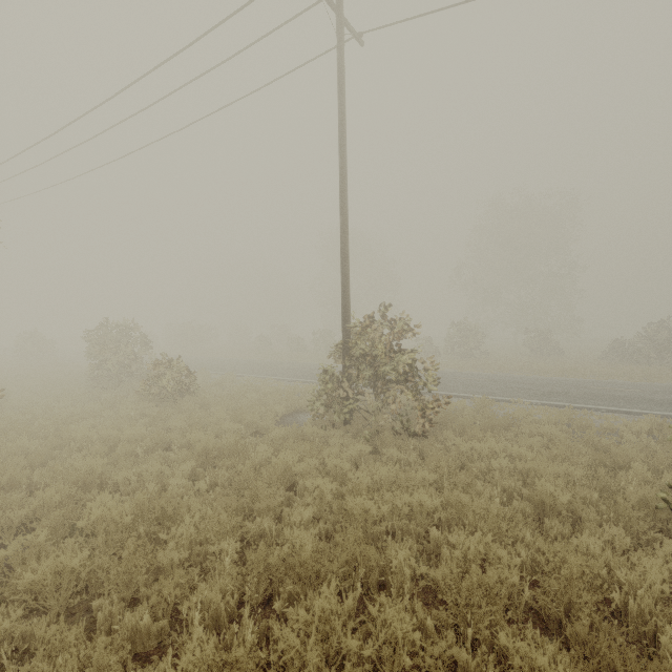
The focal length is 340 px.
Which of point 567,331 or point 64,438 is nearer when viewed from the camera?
point 64,438

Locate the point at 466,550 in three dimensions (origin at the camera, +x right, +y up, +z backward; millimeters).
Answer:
(1692, -2778, -4348)

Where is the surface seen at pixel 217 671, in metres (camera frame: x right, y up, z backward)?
(-0.96, -2.74, -2.74)

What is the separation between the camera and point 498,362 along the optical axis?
24.9 meters

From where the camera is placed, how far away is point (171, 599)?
3602mm

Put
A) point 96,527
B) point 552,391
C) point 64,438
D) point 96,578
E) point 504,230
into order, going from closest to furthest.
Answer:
point 96,578 < point 96,527 < point 64,438 < point 552,391 < point 504,230

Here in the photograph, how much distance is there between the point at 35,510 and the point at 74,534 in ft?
3.98

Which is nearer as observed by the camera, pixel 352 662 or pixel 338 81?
pixel 352 662

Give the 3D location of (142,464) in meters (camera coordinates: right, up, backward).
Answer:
(-4.17, -2.77, -7.23)

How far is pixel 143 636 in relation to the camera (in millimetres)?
3410

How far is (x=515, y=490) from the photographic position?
6.30 meters

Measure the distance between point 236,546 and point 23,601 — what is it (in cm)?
244

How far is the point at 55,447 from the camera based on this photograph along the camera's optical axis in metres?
8.45

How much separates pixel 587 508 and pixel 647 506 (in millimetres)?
973

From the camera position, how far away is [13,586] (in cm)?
389

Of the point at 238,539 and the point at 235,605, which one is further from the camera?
the point at 238,539

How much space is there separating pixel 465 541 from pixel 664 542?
3.01 metres

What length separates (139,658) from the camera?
336 cm

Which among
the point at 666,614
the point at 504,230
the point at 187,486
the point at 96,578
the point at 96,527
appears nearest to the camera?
the point at 666,614

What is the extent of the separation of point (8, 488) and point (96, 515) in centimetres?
310

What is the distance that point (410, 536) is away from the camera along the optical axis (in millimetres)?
5188
